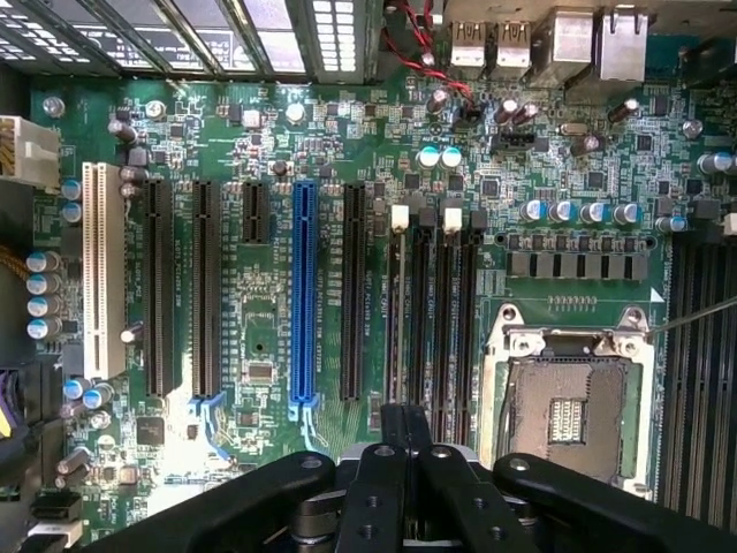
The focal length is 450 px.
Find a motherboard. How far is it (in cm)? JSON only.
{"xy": [293, 258], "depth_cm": 18.5}
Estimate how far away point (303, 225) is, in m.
0.184
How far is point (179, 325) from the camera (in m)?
0.193
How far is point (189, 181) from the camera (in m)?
0.190
